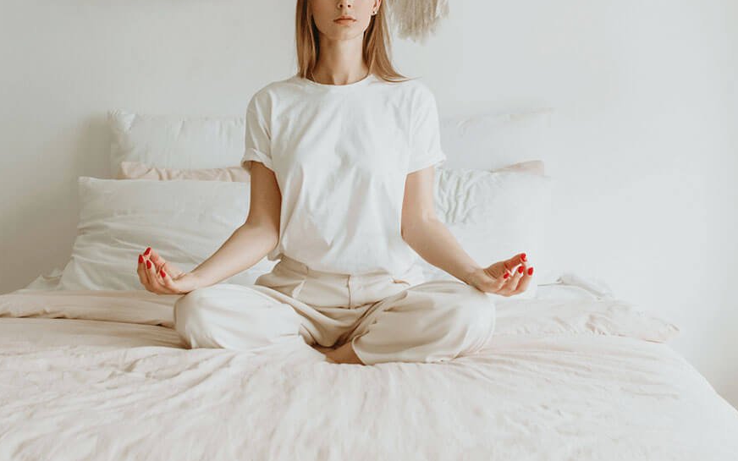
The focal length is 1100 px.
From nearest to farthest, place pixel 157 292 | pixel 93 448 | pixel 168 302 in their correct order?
pixel 93 448, pixel 157 292, pixel 168 302

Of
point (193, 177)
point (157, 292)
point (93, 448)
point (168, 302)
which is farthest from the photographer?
point (193, 177)

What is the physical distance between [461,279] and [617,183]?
1.18 m

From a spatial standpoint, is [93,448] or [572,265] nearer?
[93,448]

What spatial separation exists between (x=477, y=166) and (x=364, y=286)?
0.90m

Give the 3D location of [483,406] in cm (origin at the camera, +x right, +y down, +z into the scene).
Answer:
(17, 25, 161)

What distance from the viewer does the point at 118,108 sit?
125 inches

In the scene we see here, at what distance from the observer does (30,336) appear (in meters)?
2.08

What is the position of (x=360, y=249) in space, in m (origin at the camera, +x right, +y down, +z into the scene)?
(-0.02, 0.04, 2.19)

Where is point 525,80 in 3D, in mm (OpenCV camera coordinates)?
(448, -430, 3122)

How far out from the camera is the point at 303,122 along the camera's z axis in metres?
2.25

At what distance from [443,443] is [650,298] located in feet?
6.17

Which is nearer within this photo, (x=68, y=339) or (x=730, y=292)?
(x=68, y=339)

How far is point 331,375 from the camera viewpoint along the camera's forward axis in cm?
177

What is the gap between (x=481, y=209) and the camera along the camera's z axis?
2744 millimetres

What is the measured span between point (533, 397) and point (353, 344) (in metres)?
0.48

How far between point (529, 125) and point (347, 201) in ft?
3.18

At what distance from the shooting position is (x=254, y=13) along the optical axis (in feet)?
10.3

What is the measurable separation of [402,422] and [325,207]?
772mm

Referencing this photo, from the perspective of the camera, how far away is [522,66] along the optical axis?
3.12 m

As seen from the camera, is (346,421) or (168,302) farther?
(168,302)

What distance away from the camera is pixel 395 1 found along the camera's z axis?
2974 millimetres

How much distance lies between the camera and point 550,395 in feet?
5.51
